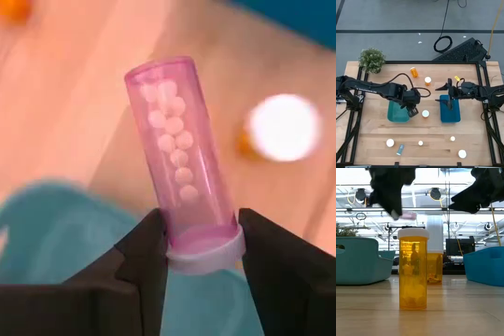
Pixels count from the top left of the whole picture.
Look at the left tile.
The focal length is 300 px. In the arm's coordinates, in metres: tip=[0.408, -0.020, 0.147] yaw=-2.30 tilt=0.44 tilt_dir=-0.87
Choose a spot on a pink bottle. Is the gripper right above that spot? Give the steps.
Pink bottle: at (180, 160)
Where the gripper would land: (205, 223)
Offset right in the picture: about -0.010 m
Offset up in the picture: about 0.022 m
Picture right, in the arm's axes = (cos(yaw), sin(yaw)) = (cos(-2.30), sin(-2.30)) = (-0.666, -0.746)
Picture up, in the arm's axes = (-sin(yaw), cos(yaw)) = (0.746, -0.666)
Move = offset right * picture right + offset up * picture up = -0.010 * (-0.666, -0.746) + 0.022 * (0.746, -0.666) = (0.023, -0.007) m
Goal = tip + move = (0.408, -0.020) + (0.023, -0.007) = (0.431, -0.027) m
Distance to move = sqrt(0.023^2 + (-0.007)^2) = 0.024 m
Lined up (within 0.02 m)? 0.024 >= 0.02, so no
